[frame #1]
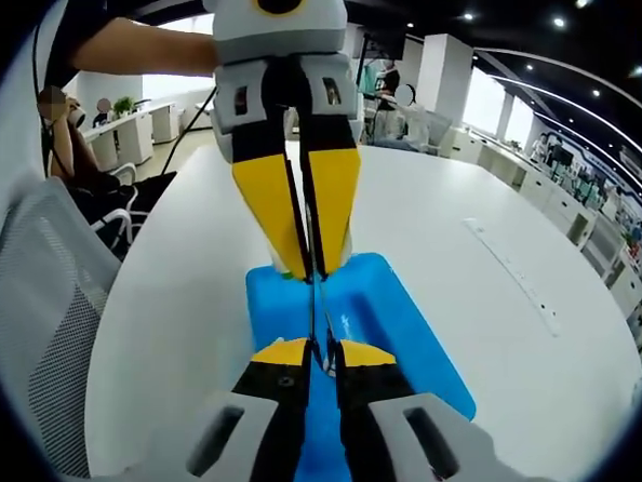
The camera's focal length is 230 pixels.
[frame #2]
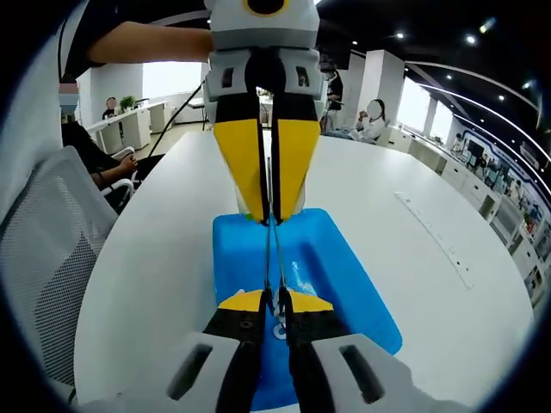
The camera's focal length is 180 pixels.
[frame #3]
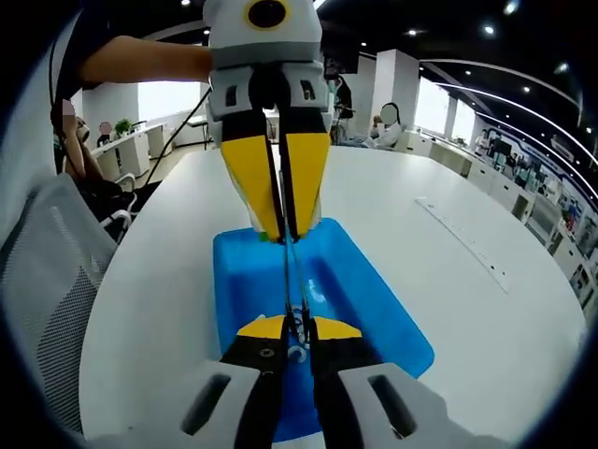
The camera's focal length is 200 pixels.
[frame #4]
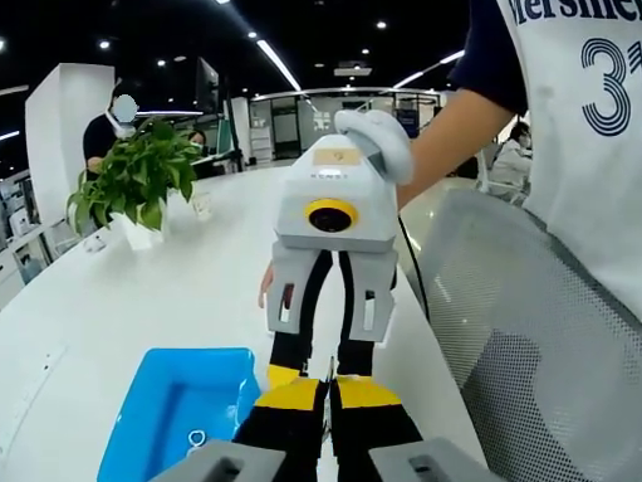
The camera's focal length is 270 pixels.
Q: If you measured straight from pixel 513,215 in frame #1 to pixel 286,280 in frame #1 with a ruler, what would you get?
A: 0.652 metres
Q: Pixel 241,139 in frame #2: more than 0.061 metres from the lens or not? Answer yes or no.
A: yes
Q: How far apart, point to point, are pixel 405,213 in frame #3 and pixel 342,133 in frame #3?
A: 2.111 metres
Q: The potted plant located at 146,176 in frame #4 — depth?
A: 0.462 metres
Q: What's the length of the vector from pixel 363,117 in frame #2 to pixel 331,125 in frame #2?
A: 0.449 metres
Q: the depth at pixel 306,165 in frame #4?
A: 0.135 metres
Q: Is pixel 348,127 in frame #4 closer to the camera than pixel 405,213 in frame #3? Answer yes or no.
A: yes
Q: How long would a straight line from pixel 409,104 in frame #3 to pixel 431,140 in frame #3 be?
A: 1.565 metres
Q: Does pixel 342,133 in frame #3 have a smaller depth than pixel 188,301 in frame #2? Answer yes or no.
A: no
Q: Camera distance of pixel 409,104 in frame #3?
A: 3.038 metres
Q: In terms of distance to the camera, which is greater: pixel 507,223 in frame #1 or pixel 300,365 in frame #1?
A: pixel 507,223 in frame #1
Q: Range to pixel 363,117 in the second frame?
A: 1.880 metres
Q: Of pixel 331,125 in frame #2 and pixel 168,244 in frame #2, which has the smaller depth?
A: pixel 168,244 in frame #2
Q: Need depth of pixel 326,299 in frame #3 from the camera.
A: 0.180 metres
